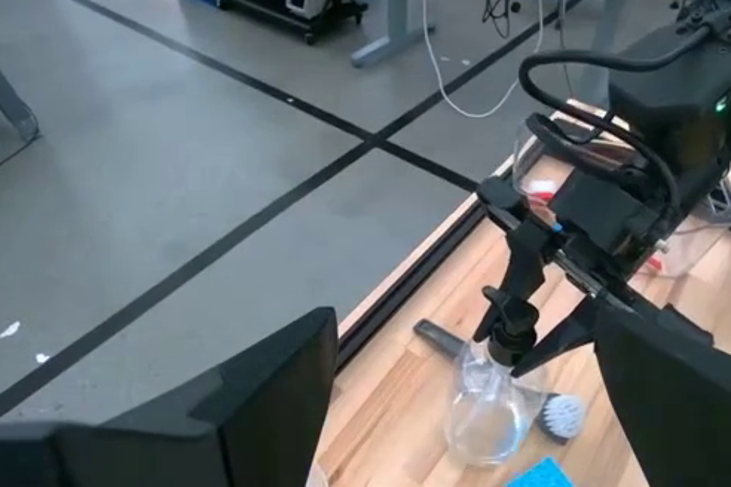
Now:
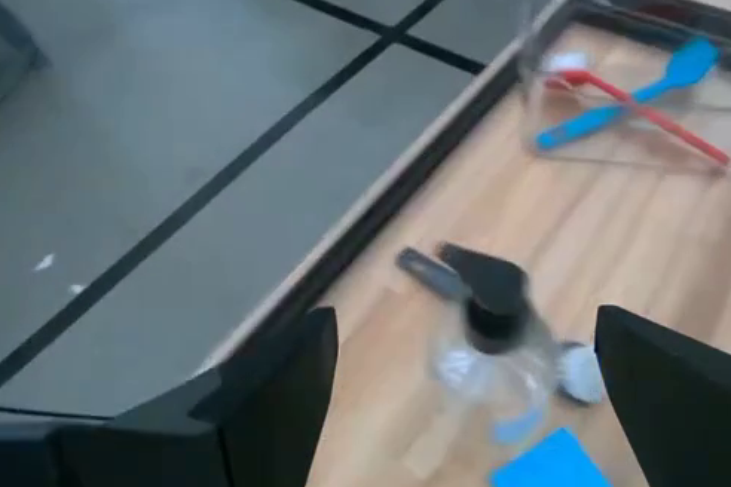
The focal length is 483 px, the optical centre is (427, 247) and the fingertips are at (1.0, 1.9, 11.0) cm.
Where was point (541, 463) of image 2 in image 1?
[532, 485]
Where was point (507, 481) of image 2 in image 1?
out of view
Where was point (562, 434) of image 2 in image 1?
[547, 462]
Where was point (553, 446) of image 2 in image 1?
[541, 471]
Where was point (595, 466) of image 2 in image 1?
out of view
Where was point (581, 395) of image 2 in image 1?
[561, 432]
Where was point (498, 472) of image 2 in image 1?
out of view
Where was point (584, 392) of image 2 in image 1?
[564, 430]
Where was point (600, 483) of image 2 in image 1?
out of view
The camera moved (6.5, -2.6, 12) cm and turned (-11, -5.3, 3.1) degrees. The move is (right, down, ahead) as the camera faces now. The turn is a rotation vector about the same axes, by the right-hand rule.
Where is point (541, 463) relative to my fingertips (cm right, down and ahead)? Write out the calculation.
Match in image 1: (532, 485)
Lens distortion: small
Without the rotation = (532, 485) rotated by (11, 5.3, -3.1) degrees = (581, 376)
Parallax in y = 376 - 463 = -87 px
Pixels from centre = 376 - 247 = 129 px
Depth = (focal length · move down - pixels from centre · move ahead) / parallax = (483 · (-2.6) - 129 · 12) / (-87) = (-1255.8 - 1548) / (-87) = -2803.8 / (-87) = 32.2 cm
Right of the camera ≈ 7.7 cm
Down from the camera ≈ 14.6 cm
From the fingertips = (right, down, depth) - fingertips = (7.7, 14.6, 32.2) - (1.0, 1.9, 11.0) = (6.7, 12.7, 21.2) cm
Between the fingers? no
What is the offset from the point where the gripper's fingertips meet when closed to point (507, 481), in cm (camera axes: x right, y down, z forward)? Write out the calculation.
Match in image 1: out of view, so can't triangulate
Depth by eye ≈ 31.2 cm
Right of the camera ≈ 5.2 cm
Down from the camera ≈ 15.3 cm
From the fingertips = (right, down, depth) - fingertips = (5.2, 15.3, 31.2) - (1.0, 1.9, 11.0) = (4.2, 13.4, 20.2) cm
Between the fingers? no
